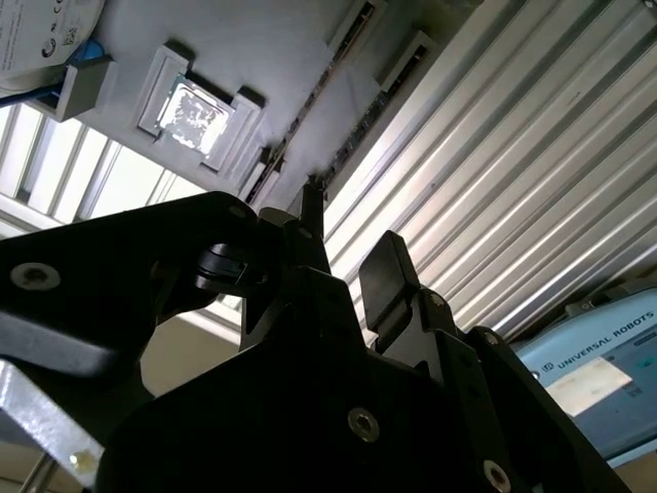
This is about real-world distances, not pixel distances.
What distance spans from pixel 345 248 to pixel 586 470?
24.5cm

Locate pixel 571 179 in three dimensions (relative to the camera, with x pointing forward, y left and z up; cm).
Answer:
(28.7, -17.4, 4.7)

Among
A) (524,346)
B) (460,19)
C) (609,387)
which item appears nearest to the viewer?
(460,19)

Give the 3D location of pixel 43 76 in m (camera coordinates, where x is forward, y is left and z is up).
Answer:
(0.200, 0.141, 0.084)

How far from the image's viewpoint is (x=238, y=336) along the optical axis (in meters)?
0.363

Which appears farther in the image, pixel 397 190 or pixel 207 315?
pixel 207 315

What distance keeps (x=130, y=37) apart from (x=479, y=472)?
10.36 inches

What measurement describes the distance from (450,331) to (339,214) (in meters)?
0.198

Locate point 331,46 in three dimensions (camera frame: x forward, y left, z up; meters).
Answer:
(0.229, -0.002, 0.113)

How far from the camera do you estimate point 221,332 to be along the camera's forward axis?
0.359 metres

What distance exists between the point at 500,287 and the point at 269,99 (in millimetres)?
236

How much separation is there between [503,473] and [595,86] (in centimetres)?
27.3

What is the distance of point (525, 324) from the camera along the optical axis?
0.361m

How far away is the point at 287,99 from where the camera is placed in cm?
24.8

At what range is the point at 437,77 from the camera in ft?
0.818

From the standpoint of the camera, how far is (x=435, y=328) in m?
0.105

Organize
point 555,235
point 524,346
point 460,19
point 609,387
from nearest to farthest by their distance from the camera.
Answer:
1. point 460,19
2. point 555,235
3. point 524,346
4. point 609,387

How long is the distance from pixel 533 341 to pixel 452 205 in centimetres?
13.5

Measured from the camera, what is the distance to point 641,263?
1.077ft

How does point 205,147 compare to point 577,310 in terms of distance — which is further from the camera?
point 577,310

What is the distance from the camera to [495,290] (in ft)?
1.111

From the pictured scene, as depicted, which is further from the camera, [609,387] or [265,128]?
[609,387]

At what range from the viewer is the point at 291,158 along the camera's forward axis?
0.267m
